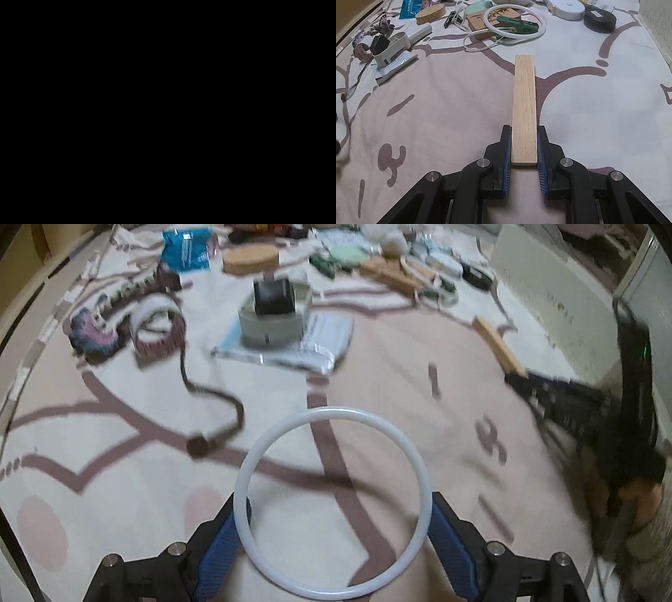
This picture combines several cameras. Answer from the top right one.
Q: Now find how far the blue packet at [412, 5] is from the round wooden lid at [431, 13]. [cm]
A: 10.8 cm
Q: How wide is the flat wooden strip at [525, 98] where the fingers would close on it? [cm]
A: 1.7 cm
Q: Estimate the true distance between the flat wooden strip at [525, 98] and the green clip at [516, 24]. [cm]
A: 10.3 cm
